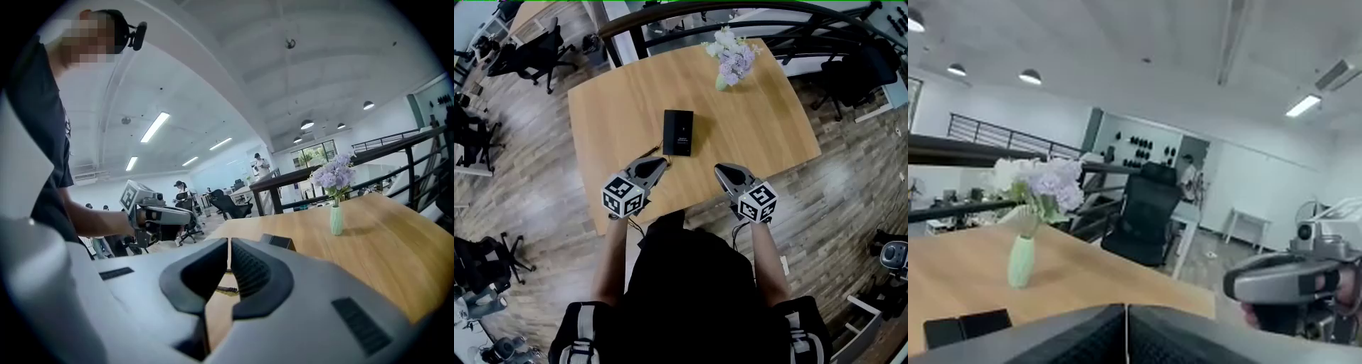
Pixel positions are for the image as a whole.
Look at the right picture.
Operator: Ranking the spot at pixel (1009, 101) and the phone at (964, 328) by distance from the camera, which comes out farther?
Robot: spot at pixel (1009, 101)
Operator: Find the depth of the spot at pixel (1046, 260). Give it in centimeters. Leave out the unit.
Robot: 71.8
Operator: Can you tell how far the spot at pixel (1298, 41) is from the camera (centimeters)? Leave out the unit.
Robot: 301.4
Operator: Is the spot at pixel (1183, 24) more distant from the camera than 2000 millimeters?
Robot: Yes
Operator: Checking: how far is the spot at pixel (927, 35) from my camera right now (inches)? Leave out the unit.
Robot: 177.4
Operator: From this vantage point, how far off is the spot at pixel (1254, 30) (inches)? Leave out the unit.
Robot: 125.6
